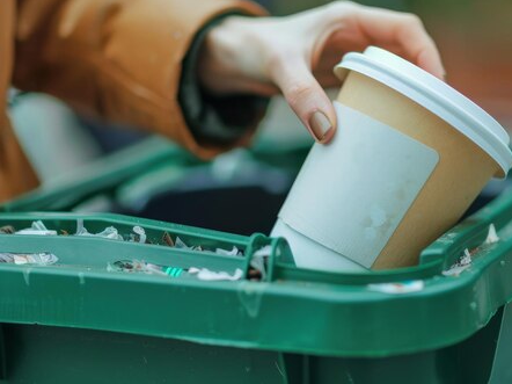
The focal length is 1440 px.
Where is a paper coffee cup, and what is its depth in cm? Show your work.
Pixel: (389, 167)
Opposite edges: (304, 267), (459, 93)
Apparent size = sqrt((459 - 304)^2 + (267 - 93)^2) = 233 px
Real size ≈ 10.7 cm
Distance = focal length * real size / apparent size = 1440 * 10.7 / 233 = 66.1 cm
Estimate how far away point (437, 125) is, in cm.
65.4
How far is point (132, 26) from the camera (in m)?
0.841
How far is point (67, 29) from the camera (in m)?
0.852
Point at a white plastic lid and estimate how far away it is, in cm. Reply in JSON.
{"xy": [432, 100], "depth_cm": 65.0}
